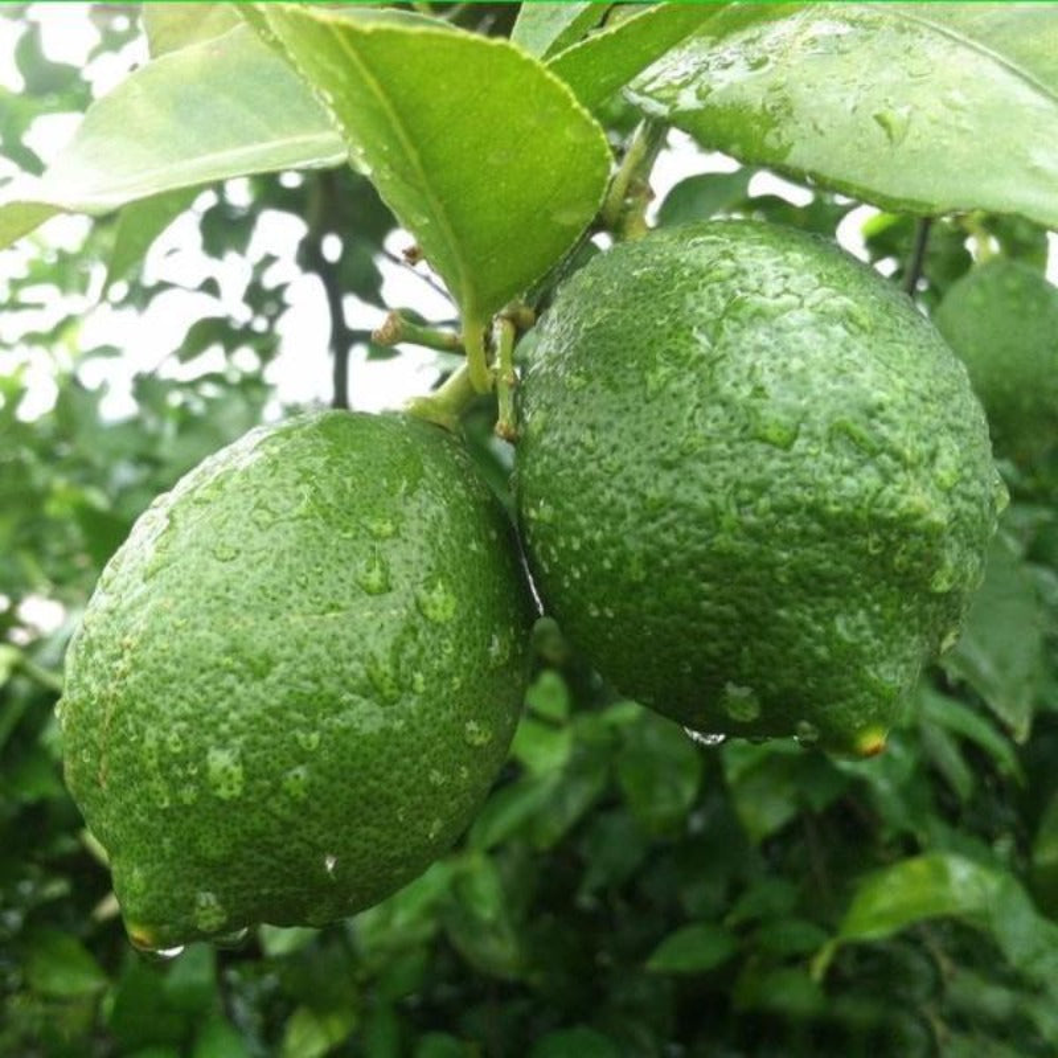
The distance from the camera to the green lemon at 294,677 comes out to 0.26 meters.
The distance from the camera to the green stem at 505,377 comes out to 0.29 meters.
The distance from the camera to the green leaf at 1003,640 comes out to 0.39 meters.
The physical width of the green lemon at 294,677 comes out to 0.06 meters.
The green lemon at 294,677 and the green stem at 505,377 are 0.06 meters apart.
